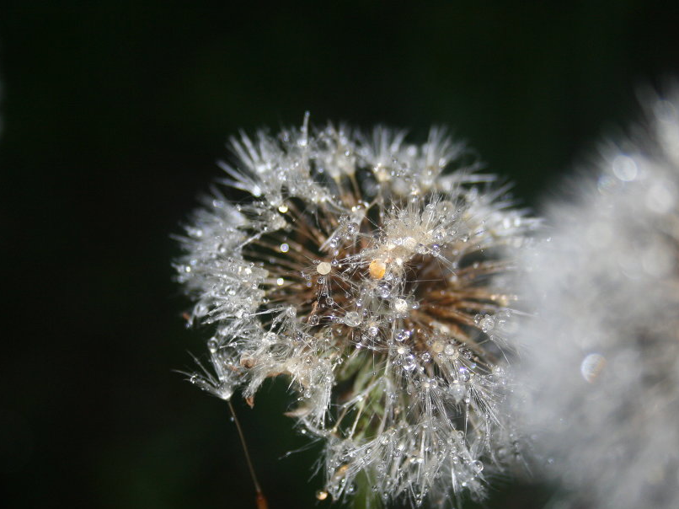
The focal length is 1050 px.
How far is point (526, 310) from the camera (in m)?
0.108
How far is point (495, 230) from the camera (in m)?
0.107
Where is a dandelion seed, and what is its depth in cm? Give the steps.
Location: (365, 302)
Opposite edges: (268, 135), (467, 493)
Apparent size = √((467 − 268)² + (493 − 135)²) = 410 px
Real size ≈ 4.0 cm
Distance from the camera = focal length × real size ÷ apparent size = 1050 × 4.0 ÷ 410 = 10.2 cm
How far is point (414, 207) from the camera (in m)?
0.102
